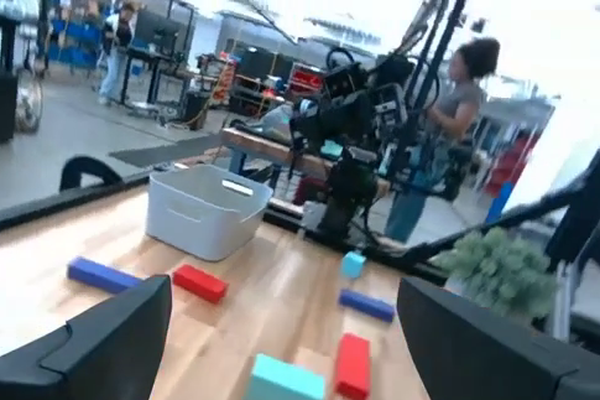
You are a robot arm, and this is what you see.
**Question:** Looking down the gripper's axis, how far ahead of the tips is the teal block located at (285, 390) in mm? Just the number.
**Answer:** 163

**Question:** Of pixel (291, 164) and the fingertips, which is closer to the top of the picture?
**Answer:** pixel (291, 164)

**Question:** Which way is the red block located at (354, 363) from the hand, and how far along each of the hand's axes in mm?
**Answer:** right 88, then down 212, then forward 236

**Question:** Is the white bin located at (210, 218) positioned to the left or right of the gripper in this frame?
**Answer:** left

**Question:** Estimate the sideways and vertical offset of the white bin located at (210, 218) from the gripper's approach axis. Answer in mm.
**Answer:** left 71, then down 114

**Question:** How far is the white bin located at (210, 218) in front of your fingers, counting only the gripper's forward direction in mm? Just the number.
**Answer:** 401

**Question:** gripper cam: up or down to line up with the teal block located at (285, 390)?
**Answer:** down

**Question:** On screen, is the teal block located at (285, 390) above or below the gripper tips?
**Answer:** below

